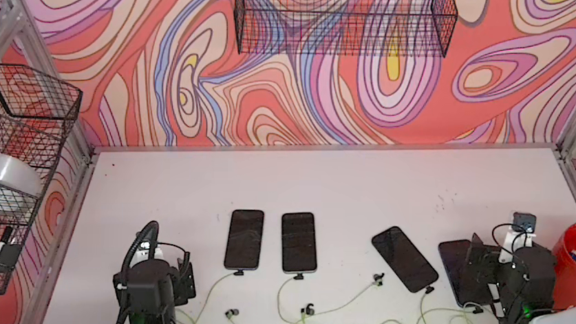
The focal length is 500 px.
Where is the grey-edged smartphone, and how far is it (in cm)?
(297, 228), 107.5 cm
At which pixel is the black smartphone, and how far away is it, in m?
(413, 271), 1.016 m
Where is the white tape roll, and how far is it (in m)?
(3, 171), 0.751 m
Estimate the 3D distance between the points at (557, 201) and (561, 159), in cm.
15.6
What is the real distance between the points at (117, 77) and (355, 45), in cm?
52.5
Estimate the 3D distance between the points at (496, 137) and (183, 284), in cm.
84.7
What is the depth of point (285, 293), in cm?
98.6
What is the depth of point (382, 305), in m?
0.97
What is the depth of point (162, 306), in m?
0.75
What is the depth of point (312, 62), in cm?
109.3
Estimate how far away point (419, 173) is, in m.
1.20
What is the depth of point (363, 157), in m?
1.26
